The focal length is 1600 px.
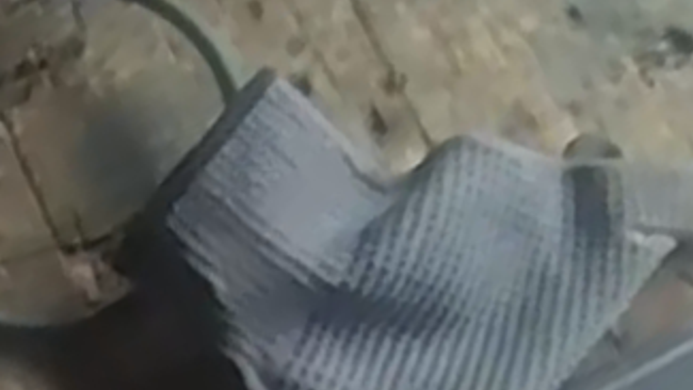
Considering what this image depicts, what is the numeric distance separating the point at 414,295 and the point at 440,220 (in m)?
0.025

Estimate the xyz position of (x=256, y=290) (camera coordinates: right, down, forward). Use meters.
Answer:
(-0.028, 0.030, 0.496)

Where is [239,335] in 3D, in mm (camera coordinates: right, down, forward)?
(-33, 44, 497)

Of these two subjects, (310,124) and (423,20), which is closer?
(310,124)

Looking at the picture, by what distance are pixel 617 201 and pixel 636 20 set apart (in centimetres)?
7.8

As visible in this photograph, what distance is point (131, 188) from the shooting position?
54.1 cm

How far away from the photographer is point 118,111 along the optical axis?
1.798 feet

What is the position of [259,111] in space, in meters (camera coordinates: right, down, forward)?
(-0.028, -0.026, 0.508)

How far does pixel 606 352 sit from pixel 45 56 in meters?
0.217

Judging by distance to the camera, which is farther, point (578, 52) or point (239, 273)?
point (578, 52)

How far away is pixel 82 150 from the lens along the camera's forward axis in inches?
21.43

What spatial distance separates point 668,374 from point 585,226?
0.177 feet

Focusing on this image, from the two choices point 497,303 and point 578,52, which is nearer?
point 497,303

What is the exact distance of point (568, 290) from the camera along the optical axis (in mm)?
527

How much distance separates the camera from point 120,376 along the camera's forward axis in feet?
1.742

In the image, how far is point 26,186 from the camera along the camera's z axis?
539mm

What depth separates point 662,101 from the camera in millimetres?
572

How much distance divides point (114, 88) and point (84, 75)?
1.2cm

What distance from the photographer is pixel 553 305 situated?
0.524m

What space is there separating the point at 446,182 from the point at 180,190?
0.084 metres

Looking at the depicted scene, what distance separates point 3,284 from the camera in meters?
0.529
